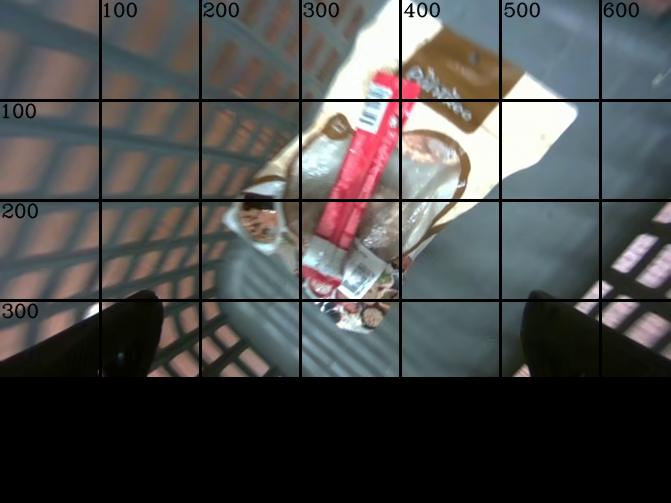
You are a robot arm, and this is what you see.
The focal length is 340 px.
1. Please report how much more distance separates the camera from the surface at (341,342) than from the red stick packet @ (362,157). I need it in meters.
0.044 m more distance.
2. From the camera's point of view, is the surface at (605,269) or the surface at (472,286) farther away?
The surface at (472,286) is farther.
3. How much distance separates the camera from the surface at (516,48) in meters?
Its depth is about 0.238 m.
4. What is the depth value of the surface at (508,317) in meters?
Approximately 0.246 m.
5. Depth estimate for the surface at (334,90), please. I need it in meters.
The camera is 0.271 m from the surface at (334,90).
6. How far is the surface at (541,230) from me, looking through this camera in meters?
Estimated at 0.237 m.
